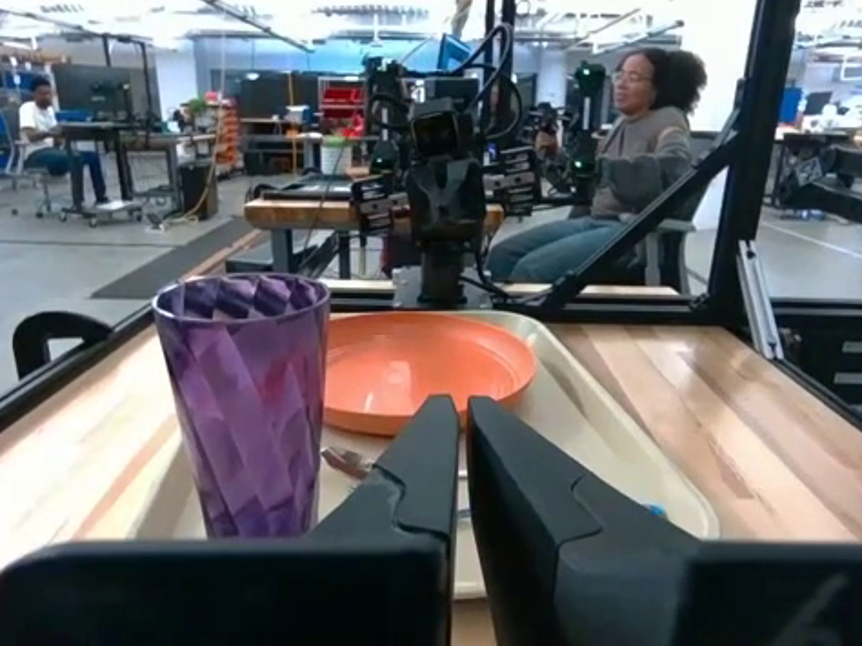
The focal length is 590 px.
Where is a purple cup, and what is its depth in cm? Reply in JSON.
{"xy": [240, 324], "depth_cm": 26.9}
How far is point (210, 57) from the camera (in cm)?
528.8
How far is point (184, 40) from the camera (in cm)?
524.9
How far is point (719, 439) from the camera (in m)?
0.488
